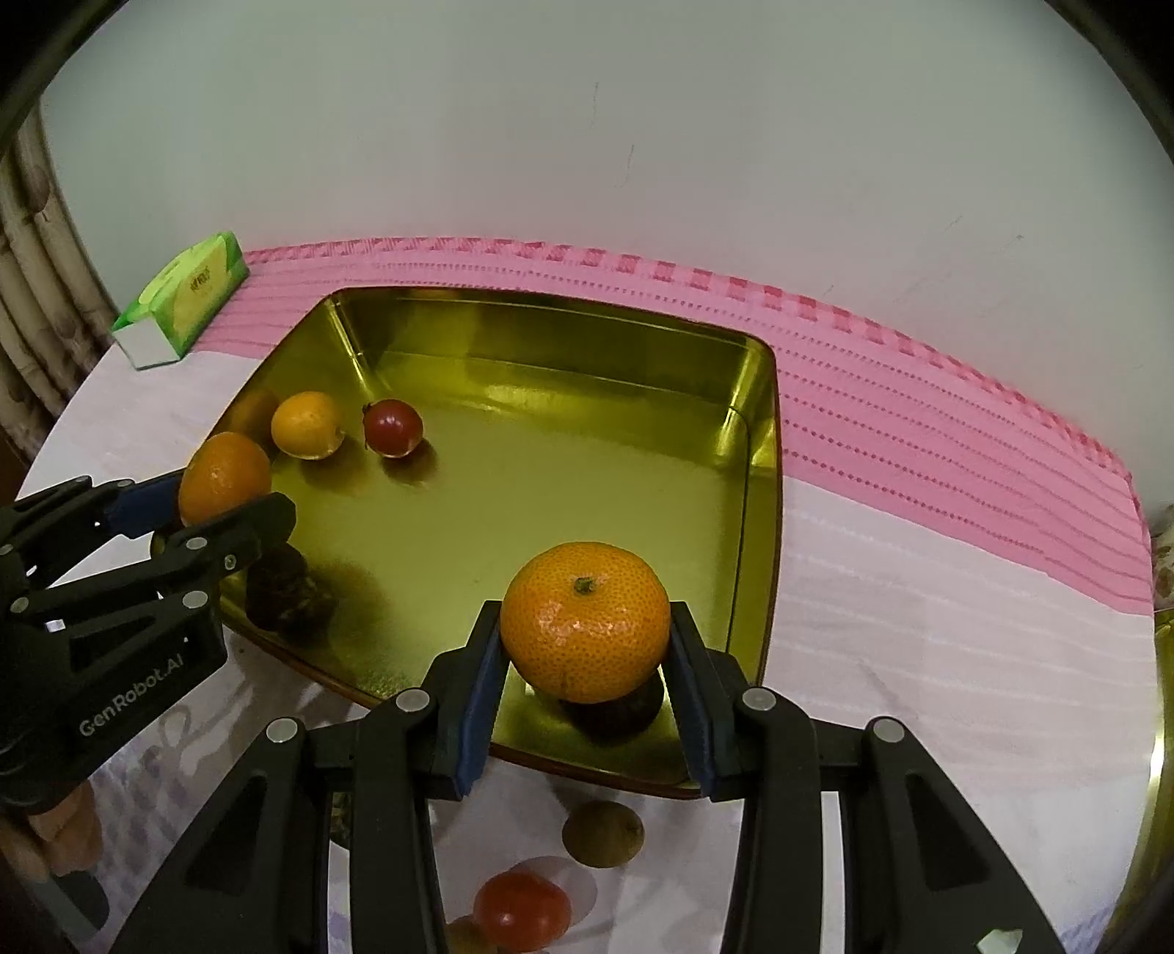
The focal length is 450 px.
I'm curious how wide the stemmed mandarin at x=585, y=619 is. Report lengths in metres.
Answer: 0.04
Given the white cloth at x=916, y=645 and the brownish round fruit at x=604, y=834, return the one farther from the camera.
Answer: white cloth
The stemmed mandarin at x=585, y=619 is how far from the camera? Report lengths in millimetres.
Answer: 95
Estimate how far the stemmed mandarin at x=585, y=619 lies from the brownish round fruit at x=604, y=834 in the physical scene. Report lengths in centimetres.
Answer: 8
